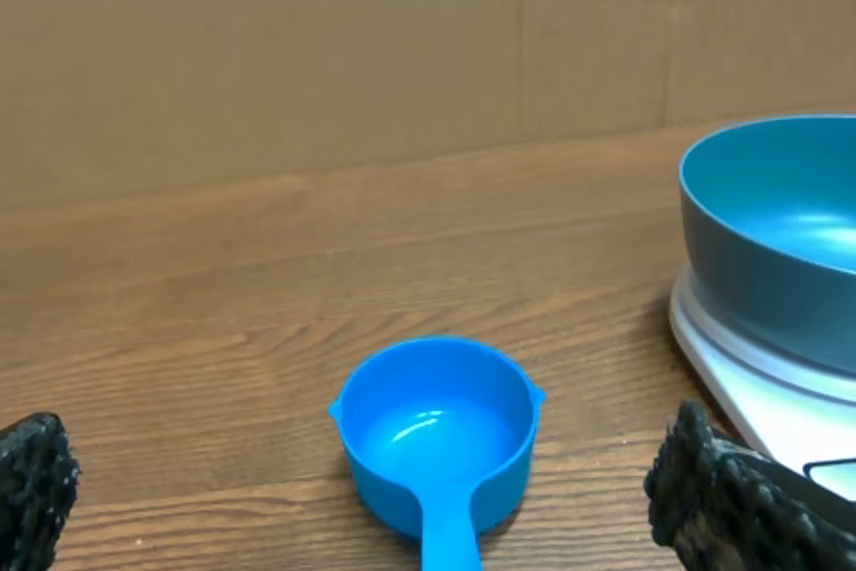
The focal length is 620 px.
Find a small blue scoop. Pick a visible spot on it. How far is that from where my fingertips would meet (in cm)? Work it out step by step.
Where the fingertips would meet: at (369, 449), depth ≈ 9.5 cm
Small blue scoop: at (438, 406), depth ≈ 31.1 cm
Ahead = object depth - fingertip depth = 31.1 - 9.5 = 21.6 cm
Right of the fingertips ≈ 3.2 cm
Down from the fingertips ≈ 5.5 cm
Straight-line distance = √(ahead² + right² + down²) = √(21.6² + 3.2² + 5.5²) = 22.5 cm
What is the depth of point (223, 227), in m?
0.537
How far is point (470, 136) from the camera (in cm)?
61.8
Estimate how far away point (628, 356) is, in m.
0.346
